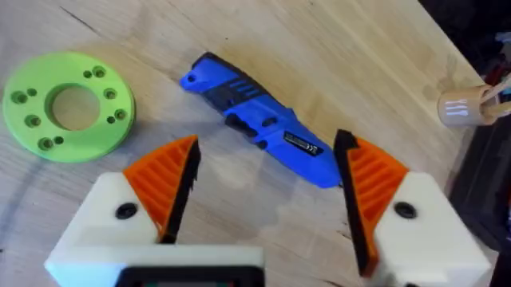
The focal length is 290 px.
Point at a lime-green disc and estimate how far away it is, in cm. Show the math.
Position in the image: (69, 104)
Endpoints: (69, 53), (69, 162)
Size in the image = 162 - 53 = 109 px
Actual size ~ 8.9 cm
Distance from the camera = focal length * actual size / size in the image = 290 * 8.9 / 109 = 23.7 cm
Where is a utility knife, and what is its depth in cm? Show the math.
Position in the image: (259, 119)
Endpoints: (251, 141), (281, 104)
Size in the image = sqrt((281 - 251)**2 + (141 - 104)**2) = 48 px
Actual size ~ 4.8 cm
Distance from the camera = focal length * actual size / size in the image = 290 * 4.8 / 48 = 29.0 cm
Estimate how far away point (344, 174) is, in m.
0.152
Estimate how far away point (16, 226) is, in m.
0.231
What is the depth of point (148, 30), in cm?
28.1
